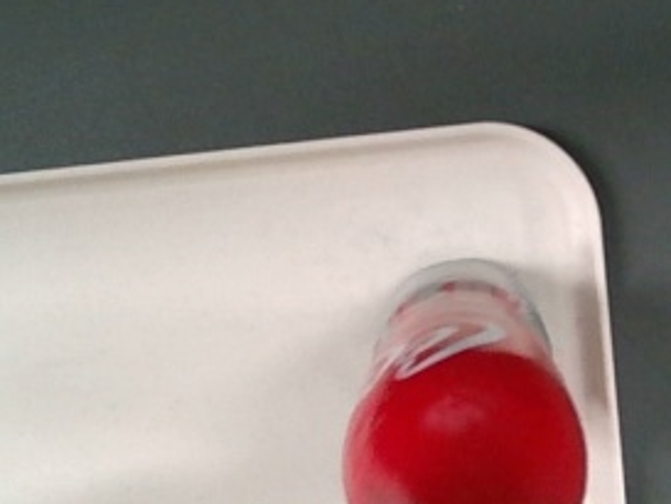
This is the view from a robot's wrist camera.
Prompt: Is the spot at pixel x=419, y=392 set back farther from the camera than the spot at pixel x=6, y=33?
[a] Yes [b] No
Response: b

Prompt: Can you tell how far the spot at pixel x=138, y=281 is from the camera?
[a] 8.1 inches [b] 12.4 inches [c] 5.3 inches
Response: b

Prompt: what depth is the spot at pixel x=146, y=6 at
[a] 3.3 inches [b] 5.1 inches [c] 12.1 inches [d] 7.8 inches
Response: c

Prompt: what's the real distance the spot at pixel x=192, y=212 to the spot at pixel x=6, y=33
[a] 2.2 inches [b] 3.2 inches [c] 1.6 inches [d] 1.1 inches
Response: b

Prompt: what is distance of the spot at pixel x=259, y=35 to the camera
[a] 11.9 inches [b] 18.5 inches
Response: a

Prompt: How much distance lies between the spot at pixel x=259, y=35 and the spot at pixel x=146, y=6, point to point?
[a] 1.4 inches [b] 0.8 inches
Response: a

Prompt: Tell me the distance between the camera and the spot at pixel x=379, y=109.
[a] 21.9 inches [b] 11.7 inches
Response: b

